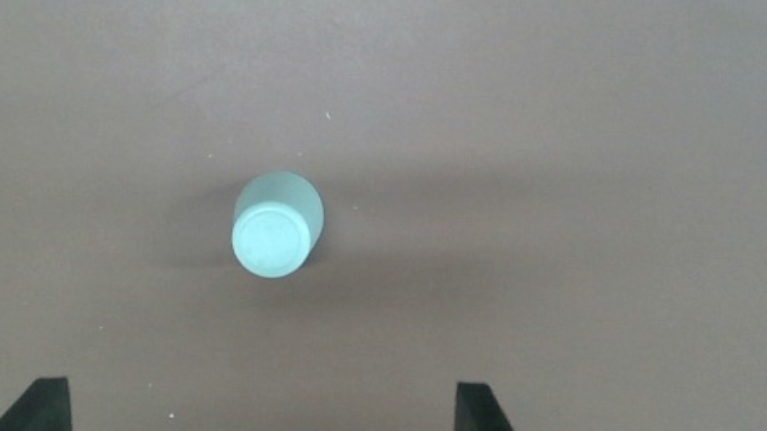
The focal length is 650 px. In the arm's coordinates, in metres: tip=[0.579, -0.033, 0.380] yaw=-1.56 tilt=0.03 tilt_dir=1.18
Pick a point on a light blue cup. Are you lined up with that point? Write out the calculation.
Light blue cup: pixel (280, 207)
Where the gripper would land: (308, 187)
Offset right in the picture ≈ -0.018 m
Offset up in the picture ≈ -0.005 m
Picture right, in the arm's axes = (cos(yaw), sin(yaw)) = (cos(-1.56), sin(-1.56)) = (0.011, -1.000)
Picture up, in the arm's axes = (-sin(yaw), cos(yaw)) = (1.000, 0.011)
Move = offset right × picture right + offset up × picture up = -0.018 × (0.011, -1.000) + (-0.005) × (1.000, 0.011) = (-0.005, 0.018) m
Goal = tip + move = (0.579, -0.033) + (-0.005, 0.018) = (0.574, -0.015) m
Length of the move = √((-0.005)² + 0.018²) = 0.019 m
Lined up (within 0.02 m)? 0.019 < 0.02, so yes
